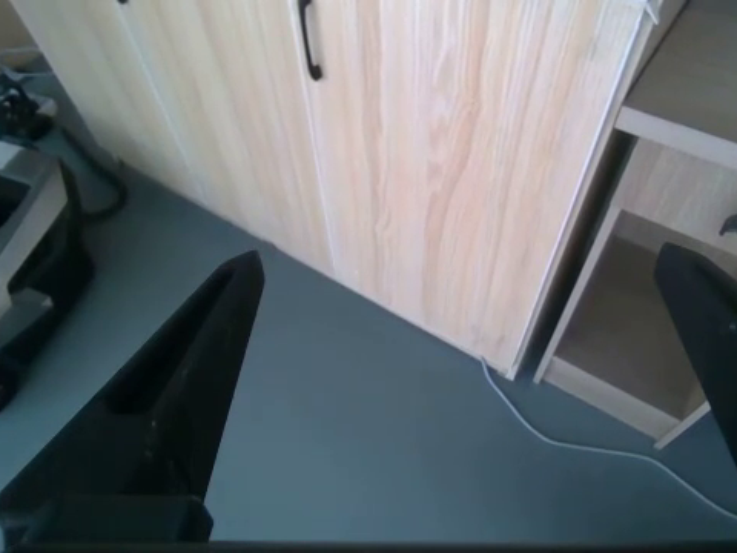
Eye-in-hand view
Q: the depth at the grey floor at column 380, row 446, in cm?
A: about 96.1 centimeters
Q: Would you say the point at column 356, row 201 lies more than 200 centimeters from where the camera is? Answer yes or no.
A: no
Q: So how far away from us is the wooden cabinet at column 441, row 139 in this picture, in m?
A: about 0.653 meters
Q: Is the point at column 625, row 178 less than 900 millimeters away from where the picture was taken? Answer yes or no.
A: yes
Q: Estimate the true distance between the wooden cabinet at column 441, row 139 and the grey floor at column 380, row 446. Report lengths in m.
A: about 0.589 meters
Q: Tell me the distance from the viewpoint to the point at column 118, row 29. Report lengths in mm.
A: about 904 millimeters
